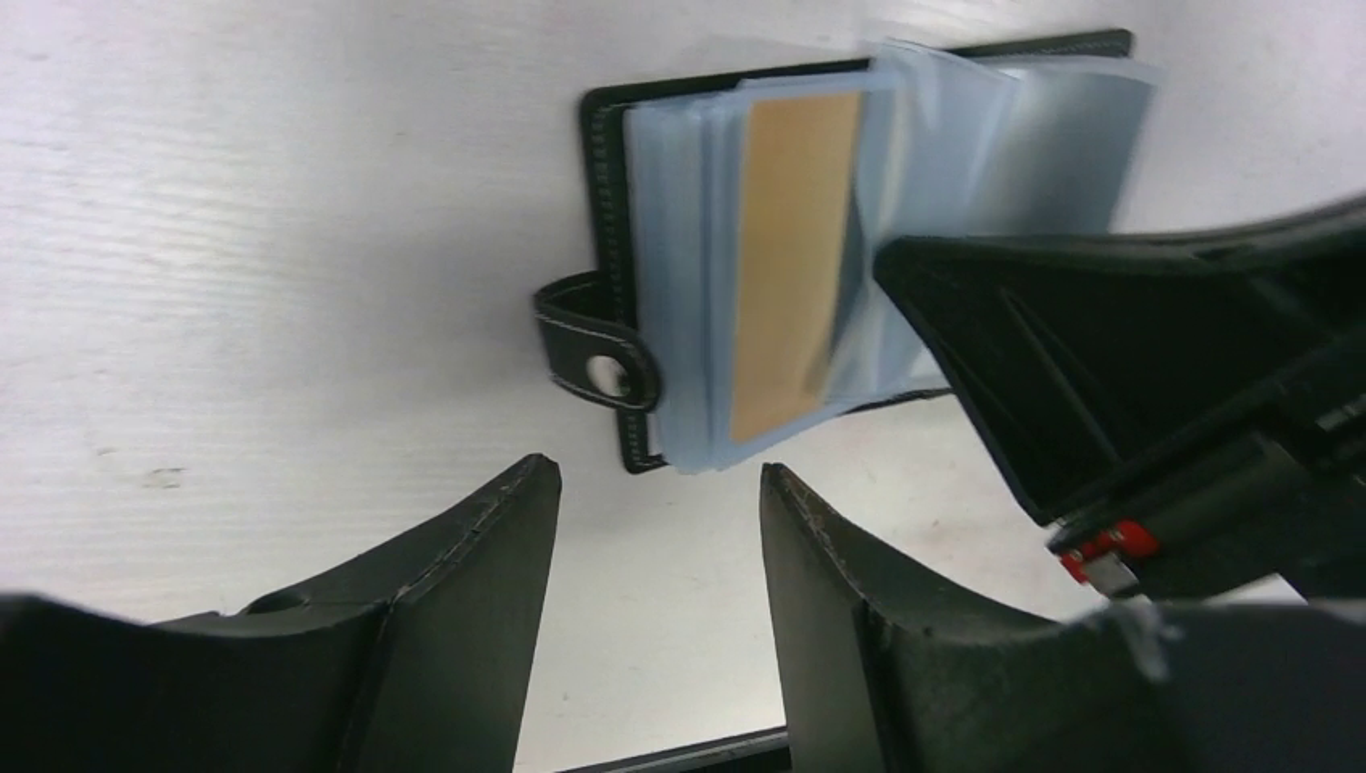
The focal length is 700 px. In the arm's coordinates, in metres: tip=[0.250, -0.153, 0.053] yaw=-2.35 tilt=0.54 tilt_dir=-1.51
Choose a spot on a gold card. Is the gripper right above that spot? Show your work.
Gold card: pixel (804, 128)
Going straight down, the gripper lands at: (596, 379)
Offset right in the picture ≈ 0.050 m
Offset up in the picture ≈ 0.063 m
Picture right, in the arm's axes = (cos(yaw), sin(yaw)) = (cos(-2.35), sin(-2.35)) = (-0.703, -0.711)
Picture up, in the arm's axes = (-sin(yaw), cos(yaw)) = (0.711, -0.703)
Move = offset right × picture right + offset up × picture up = 0.050 × (-0.703, -0.711) + 0.063 × (0.711, -0.703) = (0.010, -0.080) m
New position = tip + move = (0.250, -0.153) + (0.010, -0.080) = (0.260, -0.233) m
Length of the move = √(0.010² + (-0.080)²) = 0.081 m
Lined up (within 0.02 m)? 0.081 ≥ 0.02, so no
